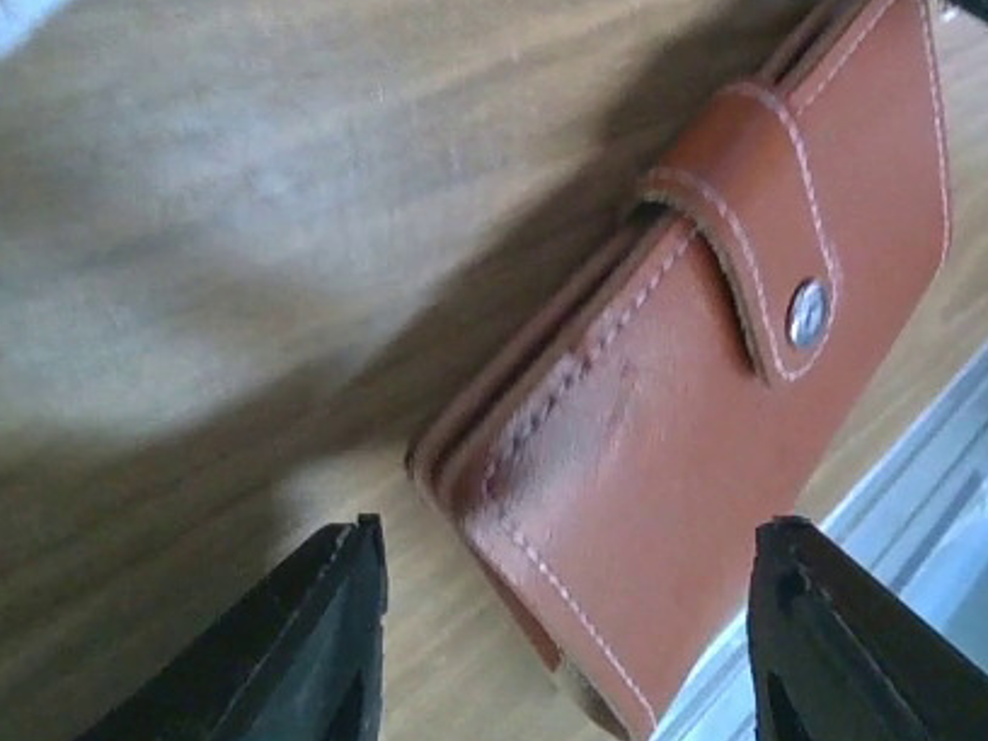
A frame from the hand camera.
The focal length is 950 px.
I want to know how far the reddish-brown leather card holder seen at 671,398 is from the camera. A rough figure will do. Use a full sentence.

The reddish-brown leather card holder seen at 671,398 sits 0.12 m from the camera.

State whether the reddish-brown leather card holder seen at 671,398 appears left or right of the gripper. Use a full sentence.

Relative to the gripper, the reddish-brown leather card holder seen at 671,398 is on the right.

